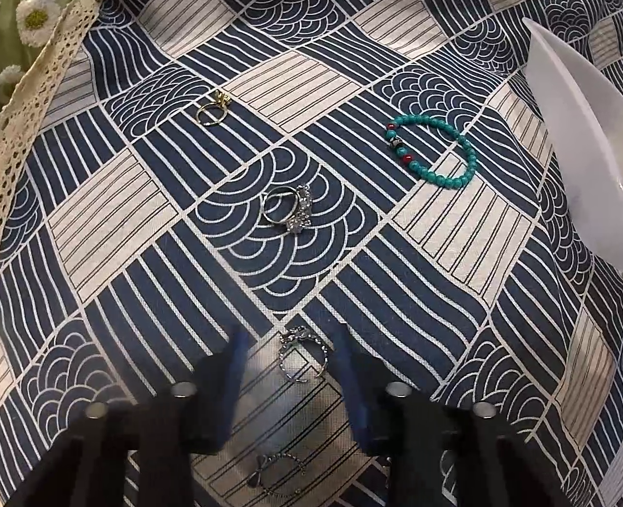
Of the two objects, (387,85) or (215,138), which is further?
(387,85)

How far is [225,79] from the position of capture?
0.185 meters

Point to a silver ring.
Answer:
(304, 361)

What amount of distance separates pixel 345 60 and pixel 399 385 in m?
0.225

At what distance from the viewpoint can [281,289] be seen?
0.131m

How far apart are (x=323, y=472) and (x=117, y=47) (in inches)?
12.50

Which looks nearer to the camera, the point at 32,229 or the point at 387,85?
the point at 32,229

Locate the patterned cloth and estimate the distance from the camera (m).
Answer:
(335, 57), 0.201 m

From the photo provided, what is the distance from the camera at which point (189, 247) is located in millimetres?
135

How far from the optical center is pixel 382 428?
0.067 m

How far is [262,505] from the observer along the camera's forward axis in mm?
94

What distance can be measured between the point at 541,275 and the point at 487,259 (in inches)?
1.82

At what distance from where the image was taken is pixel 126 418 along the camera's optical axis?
0.193 feet

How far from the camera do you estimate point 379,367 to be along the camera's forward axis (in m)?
0.092

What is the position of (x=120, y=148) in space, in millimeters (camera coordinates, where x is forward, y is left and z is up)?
(157, 122, 69)

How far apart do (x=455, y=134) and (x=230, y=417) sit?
0.201 m

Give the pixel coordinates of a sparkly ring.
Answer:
(289,208)

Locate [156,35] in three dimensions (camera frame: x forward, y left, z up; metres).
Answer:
(0.193, 0.138, 0.205)

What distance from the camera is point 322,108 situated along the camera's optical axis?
0.176m
